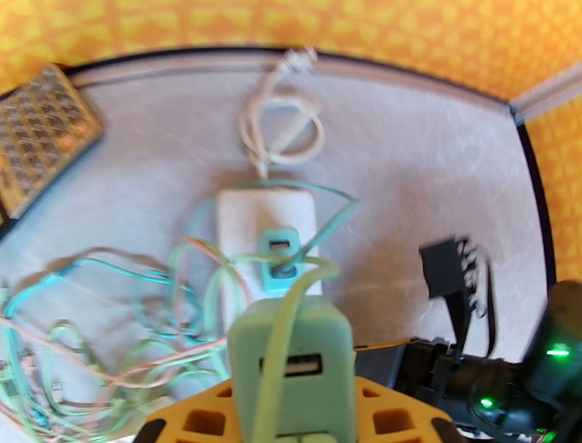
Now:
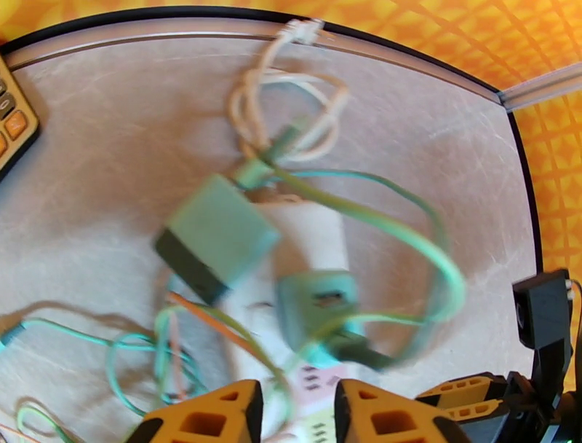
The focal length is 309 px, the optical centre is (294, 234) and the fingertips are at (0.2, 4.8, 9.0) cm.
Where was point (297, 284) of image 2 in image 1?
[263, 236]
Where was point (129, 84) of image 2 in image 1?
[165, 105]
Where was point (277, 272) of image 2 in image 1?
[257, 235]
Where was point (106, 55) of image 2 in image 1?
[147, 82]
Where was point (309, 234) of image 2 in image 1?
[285, 211]
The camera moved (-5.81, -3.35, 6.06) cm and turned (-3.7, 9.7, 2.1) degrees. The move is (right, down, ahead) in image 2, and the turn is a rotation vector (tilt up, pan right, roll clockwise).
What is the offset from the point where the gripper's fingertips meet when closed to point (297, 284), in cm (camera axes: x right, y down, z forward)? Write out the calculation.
Match in image 1: (263, 236)
Lens distortion: small
With the camera's turn undone = (263, 236) rotated by (3.7, -9.7, -2.1) degrees = (208, 218)
Parallax in x = 208 − 297 = -89 px
Pixels from centre = 208 − 294 = -86 px
Depth = (focal length × move right − pixels from centre × move ahead) / parallax = (309 × (-5.81) − (-86) × 6.06) / (-89) = (-1795.29 − (-521.16)) / (-89) = -1274.13 / (-89) = 14.3 cm
Right of the camera = (x − centre x) × depth / focal length = (297 − 294) × 14.3 / 309 = 0.1 cm
Down from the camera = (y − centre y) × depth / focal length = (284 − 234) × 14.3 / 309 = 2.3 cm
Offset = (right, down, depth) − fingertips = (0.1, 2.3, 14.3) − (0.2, 4.8, 9.0) = (-0.1, -2.5, 5.3) cm
Between the fingers? no
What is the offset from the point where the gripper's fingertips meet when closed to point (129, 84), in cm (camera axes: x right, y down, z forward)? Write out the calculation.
Match in image 1: (165, 105)
Lens distortion: too large to triangulate
Estimated depth ≈ 16.2 cm
Right of the camera ≈ -11.0 cm
Down from the camera ≈ -9.9 cm
Offset = (right, down, depth) − fingertips = (-11.0, -9.9, 16.2) − (0.2, 4.8, 9.0) = (-11.2, -14.7, 7.2) cm
Between the fingers? no
